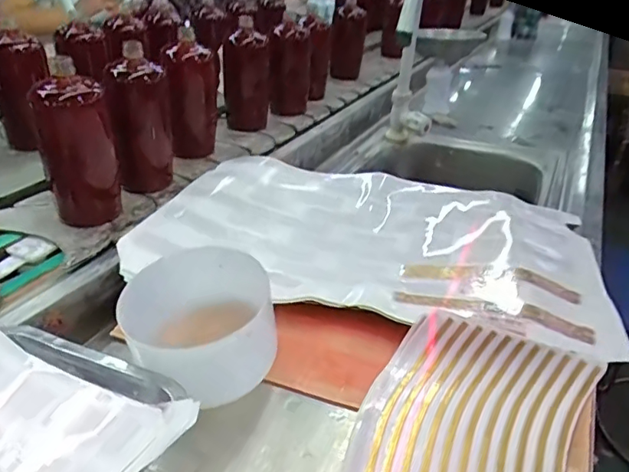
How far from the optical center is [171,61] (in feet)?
2.728

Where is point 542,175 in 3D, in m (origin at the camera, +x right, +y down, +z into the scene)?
(0.437, -0.117, 1.042)

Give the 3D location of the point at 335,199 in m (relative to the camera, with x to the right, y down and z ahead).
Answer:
(0.030, -0.053, 0.783)

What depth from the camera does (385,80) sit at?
1.569 m

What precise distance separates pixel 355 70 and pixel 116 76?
911mm

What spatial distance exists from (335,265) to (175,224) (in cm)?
21.0

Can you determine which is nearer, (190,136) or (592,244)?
(592,244)

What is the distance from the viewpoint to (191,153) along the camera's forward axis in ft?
3.002

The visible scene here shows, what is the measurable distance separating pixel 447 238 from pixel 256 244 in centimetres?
24.3

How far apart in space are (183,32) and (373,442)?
679 mm

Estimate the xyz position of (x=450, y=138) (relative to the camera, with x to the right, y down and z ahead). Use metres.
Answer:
(0.294, -0.212, 1.177)

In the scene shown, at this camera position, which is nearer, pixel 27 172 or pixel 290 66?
pixel 27 172

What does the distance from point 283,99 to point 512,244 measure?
0.668m

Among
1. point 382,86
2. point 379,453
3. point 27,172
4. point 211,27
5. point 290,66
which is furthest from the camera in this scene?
point 382,86

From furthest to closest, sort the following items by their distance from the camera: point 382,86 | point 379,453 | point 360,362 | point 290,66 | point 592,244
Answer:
point 382,86 → point 290,66 → point 592,244 → point 360,362 → point 379,453

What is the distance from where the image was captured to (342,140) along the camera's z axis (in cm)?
111.4

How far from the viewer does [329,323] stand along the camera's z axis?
52.9 cm

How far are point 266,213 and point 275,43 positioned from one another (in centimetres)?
52.8

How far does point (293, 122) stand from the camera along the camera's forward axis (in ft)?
3.680

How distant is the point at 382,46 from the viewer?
2070mm

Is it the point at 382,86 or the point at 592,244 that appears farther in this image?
the point at 382,86

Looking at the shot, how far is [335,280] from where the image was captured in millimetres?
608

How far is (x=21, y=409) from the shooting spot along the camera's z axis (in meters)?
0.376
